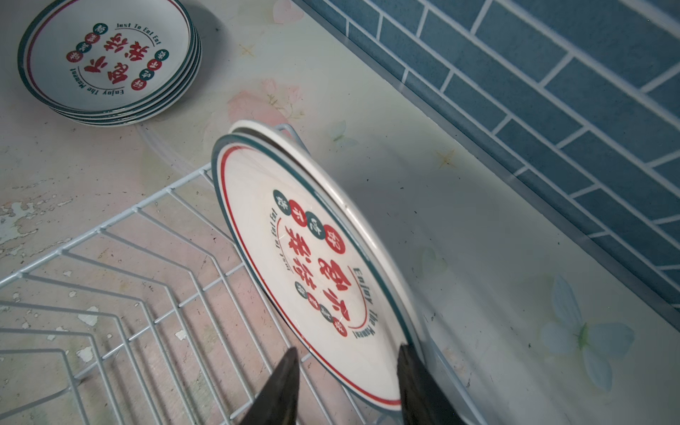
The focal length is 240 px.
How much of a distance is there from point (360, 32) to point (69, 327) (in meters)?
0.519

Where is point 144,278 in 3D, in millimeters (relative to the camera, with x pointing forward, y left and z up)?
(268, 226, -58)

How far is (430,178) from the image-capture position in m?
0.323

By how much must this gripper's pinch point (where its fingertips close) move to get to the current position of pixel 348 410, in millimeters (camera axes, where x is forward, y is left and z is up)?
(152, -4, -130)

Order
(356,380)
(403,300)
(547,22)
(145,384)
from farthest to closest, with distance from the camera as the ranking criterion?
(145,384)
(547,22)
(356,380)
(403,300)

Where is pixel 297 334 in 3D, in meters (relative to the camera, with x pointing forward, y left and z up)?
(0.220, 0.044, -0.096)

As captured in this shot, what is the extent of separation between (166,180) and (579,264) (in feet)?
1.752

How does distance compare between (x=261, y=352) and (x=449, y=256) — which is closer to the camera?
(x=261, y=352)

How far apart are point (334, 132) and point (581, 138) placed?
0.934 ft

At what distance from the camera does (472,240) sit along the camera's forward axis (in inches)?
11.96

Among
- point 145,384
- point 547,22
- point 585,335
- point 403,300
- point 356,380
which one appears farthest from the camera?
point 585,335

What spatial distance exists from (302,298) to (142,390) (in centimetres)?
20.7

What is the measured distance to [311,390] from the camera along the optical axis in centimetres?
24.9

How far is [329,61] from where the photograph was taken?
0.366 metres

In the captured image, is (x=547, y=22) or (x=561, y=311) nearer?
(x=547, y=22)

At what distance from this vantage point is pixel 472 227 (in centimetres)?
30.8

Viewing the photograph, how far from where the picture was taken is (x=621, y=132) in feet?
0.774

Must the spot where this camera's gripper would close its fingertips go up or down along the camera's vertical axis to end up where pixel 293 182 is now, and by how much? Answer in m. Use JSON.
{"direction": "up", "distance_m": 0.068}

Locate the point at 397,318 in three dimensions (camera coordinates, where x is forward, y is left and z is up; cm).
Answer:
(9.6, -2.1, -3.6)

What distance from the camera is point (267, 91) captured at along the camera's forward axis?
346mm

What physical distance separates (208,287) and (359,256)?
240 millimetres

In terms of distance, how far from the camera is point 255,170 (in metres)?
0.135

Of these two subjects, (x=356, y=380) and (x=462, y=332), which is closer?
(x=356, y=380)

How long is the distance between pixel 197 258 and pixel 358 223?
0.262m

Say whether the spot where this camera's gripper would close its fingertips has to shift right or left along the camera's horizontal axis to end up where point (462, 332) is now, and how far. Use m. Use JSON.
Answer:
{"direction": "right", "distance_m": 0.135}

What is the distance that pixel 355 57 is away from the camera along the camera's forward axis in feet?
1.216

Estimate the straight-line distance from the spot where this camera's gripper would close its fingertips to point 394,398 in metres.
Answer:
0.069
